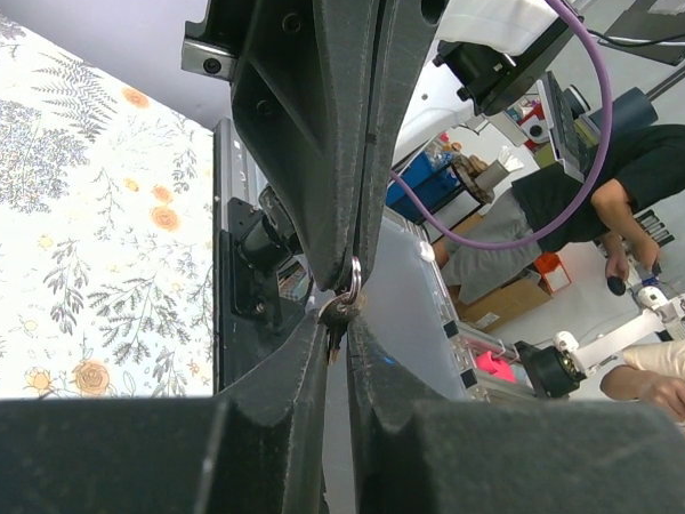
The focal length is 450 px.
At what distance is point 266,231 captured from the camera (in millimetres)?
557

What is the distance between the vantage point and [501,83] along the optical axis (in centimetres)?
44.0

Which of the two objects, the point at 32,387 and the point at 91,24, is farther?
the point at 91,24

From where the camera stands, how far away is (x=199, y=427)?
3.5cm

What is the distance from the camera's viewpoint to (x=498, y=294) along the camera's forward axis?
217.2 cm

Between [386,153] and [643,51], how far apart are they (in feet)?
2.369

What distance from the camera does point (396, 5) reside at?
0.118 meters

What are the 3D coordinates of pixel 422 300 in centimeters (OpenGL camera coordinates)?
(16.2, -8.9, -90.3)

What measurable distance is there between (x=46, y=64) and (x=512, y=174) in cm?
235.8

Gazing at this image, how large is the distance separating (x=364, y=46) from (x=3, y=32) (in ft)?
2.030

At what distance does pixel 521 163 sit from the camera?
96.57 inches

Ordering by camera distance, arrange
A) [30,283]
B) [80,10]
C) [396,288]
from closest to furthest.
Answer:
[30,283] → [80,10] → [396,288]

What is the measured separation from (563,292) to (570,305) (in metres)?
0.071

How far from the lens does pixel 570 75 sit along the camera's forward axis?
2624 millimetres

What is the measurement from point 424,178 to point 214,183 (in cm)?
217.7

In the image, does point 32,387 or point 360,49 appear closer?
point 360,49

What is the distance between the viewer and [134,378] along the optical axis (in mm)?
396

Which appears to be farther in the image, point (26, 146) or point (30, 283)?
point (26, 146)

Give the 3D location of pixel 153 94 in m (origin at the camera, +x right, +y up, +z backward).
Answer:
(-0.293, 0.252, -0.693)

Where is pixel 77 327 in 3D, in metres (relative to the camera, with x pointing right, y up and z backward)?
(-0.232, -0.062, -0.387)

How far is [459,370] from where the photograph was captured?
33.15 inches

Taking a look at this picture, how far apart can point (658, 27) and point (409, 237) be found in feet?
1.878

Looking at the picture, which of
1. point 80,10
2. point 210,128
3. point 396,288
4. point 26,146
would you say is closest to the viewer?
point 26,146
